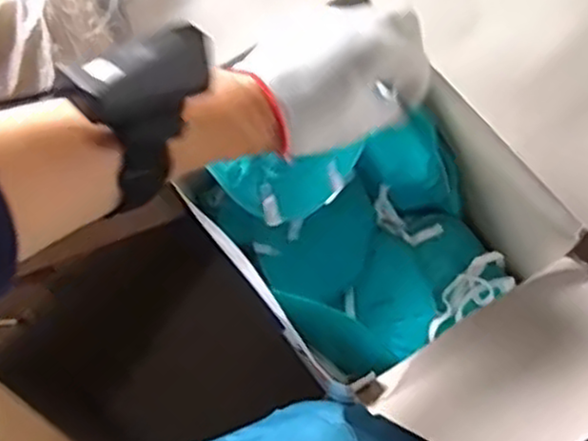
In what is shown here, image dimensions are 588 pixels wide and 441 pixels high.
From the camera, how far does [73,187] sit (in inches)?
14.61

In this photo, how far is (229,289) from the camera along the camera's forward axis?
96.1 cm

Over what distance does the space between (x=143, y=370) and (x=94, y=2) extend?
511 mm

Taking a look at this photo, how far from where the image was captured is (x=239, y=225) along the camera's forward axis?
657mm

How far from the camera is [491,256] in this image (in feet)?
2.116

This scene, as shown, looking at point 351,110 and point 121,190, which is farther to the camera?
point 351,110

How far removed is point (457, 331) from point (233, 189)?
0.591 feet

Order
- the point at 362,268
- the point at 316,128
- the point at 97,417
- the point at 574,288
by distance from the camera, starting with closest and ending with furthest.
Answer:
the point at 316,128, the point at 574,288, the point at 362,268, the point at 97,417

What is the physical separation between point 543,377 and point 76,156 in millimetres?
304

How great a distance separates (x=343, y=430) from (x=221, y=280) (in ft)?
1.506

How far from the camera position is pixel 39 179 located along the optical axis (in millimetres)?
359

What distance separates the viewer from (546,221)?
0.535m

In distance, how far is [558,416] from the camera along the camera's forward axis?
16.79 inches

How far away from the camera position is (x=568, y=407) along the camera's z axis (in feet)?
1.412

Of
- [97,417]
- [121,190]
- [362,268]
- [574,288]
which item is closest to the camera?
[121,190]

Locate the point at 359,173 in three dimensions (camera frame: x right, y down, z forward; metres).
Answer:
(0.057, -0.040, 0.639)

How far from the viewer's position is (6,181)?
0.350 meters

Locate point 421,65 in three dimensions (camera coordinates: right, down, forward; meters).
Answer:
(0.080, -0.097, 0.464)

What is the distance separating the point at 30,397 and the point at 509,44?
0.656 m

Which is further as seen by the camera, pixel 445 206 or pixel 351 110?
pixel 445 206

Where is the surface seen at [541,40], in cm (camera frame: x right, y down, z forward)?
(18.5, -13.4, 54.6)

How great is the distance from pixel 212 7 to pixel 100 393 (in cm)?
52.9

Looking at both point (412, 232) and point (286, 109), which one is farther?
point (412, 232)
